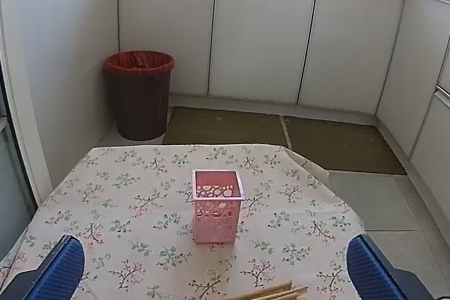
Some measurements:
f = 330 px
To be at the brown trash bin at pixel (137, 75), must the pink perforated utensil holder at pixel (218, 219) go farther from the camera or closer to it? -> farther
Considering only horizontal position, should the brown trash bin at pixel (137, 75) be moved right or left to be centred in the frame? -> right
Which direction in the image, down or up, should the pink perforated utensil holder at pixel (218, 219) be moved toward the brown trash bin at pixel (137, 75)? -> up
